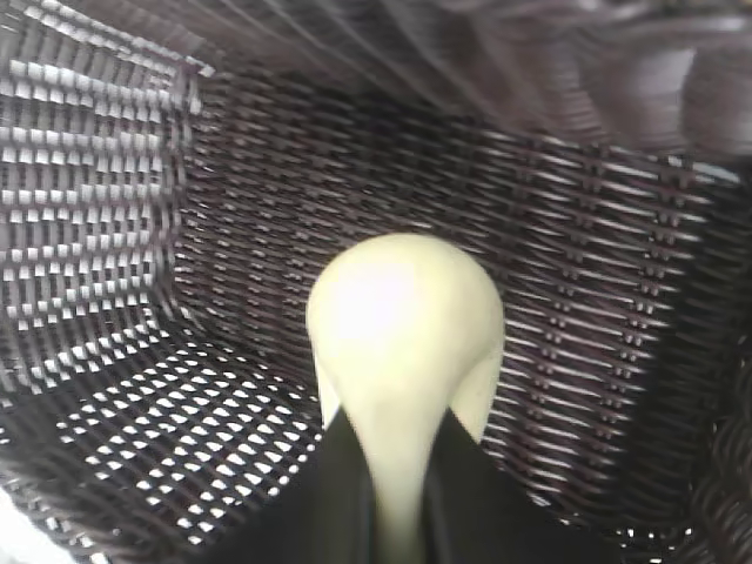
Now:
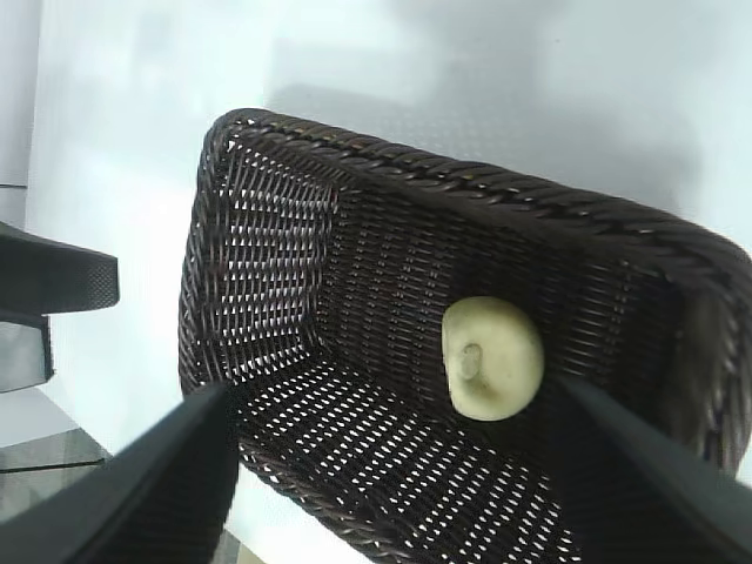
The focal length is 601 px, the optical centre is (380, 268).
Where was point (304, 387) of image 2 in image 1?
[156, 387]
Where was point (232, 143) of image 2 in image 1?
out of view
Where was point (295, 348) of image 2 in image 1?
[142, 326]
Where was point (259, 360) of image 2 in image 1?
[78, 350]
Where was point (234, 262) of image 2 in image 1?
[12, 192]
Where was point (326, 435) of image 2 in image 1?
[190, 467]
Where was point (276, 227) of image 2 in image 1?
[88, 132]
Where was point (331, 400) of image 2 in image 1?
[200, 405]
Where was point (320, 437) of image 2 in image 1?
[180, 472]
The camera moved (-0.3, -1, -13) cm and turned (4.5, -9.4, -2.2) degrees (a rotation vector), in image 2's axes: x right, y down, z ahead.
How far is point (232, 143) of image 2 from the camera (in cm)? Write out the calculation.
Match in image 1: out of view, so can't triangulate
Depth by eye ≈ 32.9 cm
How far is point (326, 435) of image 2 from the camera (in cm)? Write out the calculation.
Match in image 1: (190, 467)
Lens distortion: small
With the camera's turn undone = (190, 467) rotated by (-4.5, 9.4, 2.2) degrees = (282, 506)
Disparity in y = 506 − 435 = 71 px
Pixels from centre = 506 − 268 = 238 px
Depth = (focal length × move down − pixels from centre × move ahead) / disparity = (601 × (-1) − 238 × (-13)) / 71 = (-601 − (-3094)) / 71 = 2493 / 71 = 35.1 cm
